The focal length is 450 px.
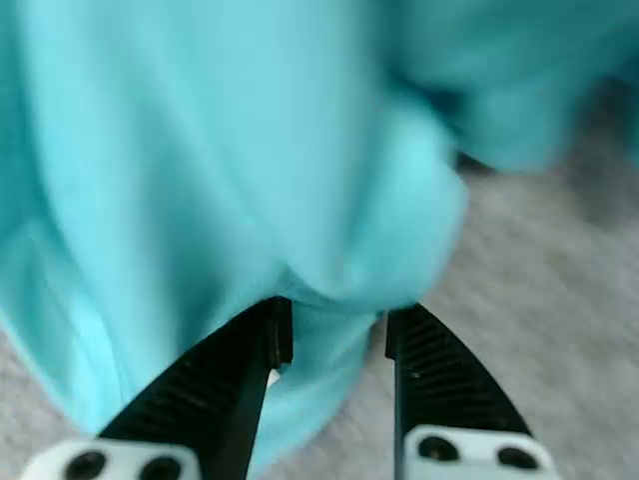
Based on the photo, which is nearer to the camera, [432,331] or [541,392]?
[432,331]

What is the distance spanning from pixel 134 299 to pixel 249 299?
0.032m

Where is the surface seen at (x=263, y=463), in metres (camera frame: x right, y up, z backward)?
(-0.015, -0.076, -0.152)

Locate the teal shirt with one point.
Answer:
[200, 151]

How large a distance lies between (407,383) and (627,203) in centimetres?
7.6

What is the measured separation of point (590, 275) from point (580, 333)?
0.064 feet

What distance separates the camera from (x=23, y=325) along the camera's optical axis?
0.134 meters

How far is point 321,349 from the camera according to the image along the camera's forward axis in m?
0.132

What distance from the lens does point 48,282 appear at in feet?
0.444

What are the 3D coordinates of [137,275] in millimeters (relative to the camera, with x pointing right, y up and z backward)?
(-48, -11, -128)

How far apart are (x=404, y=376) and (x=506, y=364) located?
2.29 inches

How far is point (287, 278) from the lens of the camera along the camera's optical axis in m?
0.129

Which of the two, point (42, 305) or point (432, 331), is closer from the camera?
point (432, 331)

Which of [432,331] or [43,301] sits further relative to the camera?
[43,301]

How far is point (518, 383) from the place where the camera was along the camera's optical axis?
140mm

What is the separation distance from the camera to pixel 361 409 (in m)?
0.143

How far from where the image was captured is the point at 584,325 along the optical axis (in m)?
0.132

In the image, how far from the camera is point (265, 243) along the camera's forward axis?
0.126 meters
